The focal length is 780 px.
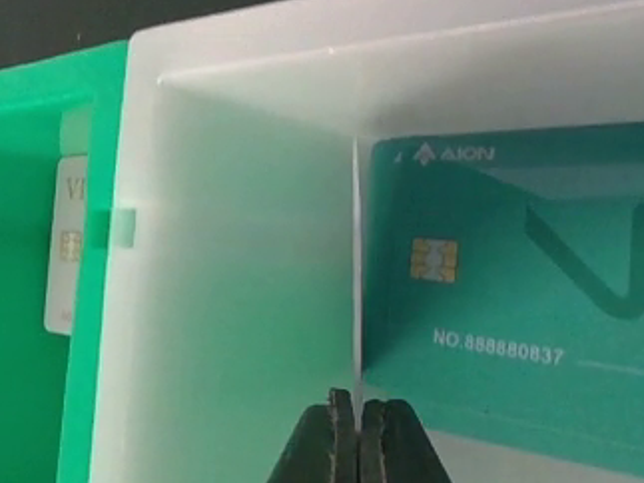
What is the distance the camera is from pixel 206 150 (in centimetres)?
13.9

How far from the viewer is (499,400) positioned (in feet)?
0.496

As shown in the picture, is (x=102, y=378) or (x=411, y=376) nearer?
(x=102, y=378)

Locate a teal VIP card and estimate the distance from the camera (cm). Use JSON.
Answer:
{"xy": [623, 288], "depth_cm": 13.7}

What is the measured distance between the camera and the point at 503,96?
0.125 meters

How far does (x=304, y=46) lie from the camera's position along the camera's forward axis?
113 mm

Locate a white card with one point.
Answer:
(68,246)

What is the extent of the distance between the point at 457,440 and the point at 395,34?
87 mm

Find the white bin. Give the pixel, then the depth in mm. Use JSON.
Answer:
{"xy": [224, 348], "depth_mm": 145}

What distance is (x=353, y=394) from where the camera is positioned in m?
0.172

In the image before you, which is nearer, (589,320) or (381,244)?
(589,320)

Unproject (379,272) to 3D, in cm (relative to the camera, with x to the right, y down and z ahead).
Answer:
(1.2, 0.6, 16.8)

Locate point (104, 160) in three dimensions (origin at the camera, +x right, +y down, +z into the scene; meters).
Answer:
(-0.039, -0.015, 0.142)

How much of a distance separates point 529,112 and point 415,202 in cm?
3.6

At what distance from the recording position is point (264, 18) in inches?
4.65

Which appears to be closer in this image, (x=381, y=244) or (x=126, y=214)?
(x=126, y=214)

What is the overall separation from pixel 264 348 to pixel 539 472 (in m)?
0.060

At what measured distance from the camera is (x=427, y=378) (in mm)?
161

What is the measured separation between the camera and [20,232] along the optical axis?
0.240 metres

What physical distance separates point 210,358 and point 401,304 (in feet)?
0.143
